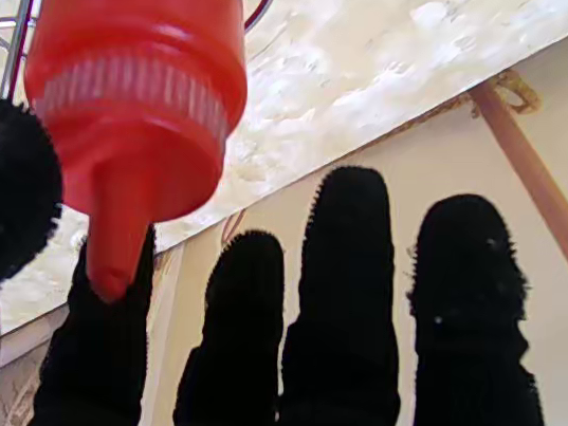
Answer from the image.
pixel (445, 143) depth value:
33.4 centimetres
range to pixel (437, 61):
28.9 centimetres
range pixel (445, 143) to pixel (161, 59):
25.5 centimetres
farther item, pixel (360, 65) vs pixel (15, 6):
Pixel (360, 65)
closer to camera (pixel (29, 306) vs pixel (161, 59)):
Pixel (161, 59)
